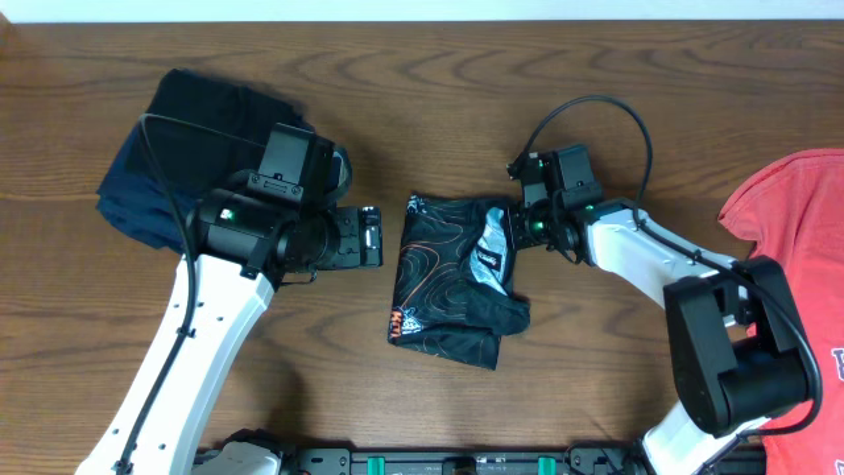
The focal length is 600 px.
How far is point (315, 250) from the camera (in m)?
0.588
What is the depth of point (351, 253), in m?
0.634
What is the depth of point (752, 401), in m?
0.464
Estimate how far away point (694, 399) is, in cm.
49.4
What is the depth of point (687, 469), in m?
0.618
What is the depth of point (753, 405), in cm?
46.4
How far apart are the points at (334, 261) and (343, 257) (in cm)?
1.1
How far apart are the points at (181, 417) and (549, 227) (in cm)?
52.2
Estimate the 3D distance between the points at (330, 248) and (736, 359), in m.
0.381
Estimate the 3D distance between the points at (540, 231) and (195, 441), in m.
0.518
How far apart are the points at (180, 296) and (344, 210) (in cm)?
22.9
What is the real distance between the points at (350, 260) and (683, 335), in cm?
32.8
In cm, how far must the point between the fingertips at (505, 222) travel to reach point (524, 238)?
10.5
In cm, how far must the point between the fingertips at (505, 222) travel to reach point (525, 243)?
10.6
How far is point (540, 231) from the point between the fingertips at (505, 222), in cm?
13.3
